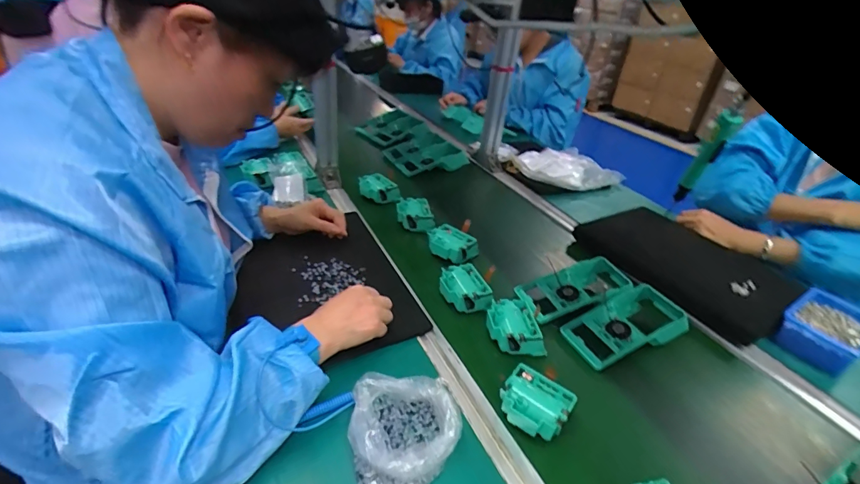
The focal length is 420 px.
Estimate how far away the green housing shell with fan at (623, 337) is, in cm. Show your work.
Edges: (571, 346), (674, 303)
Physical size across the view ~ 16.5 cm
Size in the image = sqrt((674 - 571)**2 + (346 - 303)**2) = 112 px
Depth = focal length * physical size / size in the image = 420 * 16.5 / 112 = 61.9 cm
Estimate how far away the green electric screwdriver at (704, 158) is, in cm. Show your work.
Edges: (739, 112), (673, 196)
Physical size across the view ~ 20.4 cm
Size in the image = sqrt((739 - 673)**2 + (196 - 112)**2) = 107 px
Depth = focal length * physical size / size in the image = 420 * 20.4 / 107 = 80.1 cm
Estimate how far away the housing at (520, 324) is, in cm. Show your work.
Edges: (486, 327), (539, 327)
Physical size across the view ~ 7.5 cm
Size in the image = 539 - 486 = 53 px
Depth = focal length * physical size / size in the image = 420 * 7.5 / 53 = 59.4 cm
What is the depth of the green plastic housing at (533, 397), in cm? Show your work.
Edges: (503, 384), (566, 422)
Physical size across the view ~ 8.5 cm
Size in the image = sqrt((566 - 503)**2 + (422 - 384)**2) = 74 px
Depth = focal length * physical size / size in the image = 420 * 8.5 / 74 = 48.2 cm
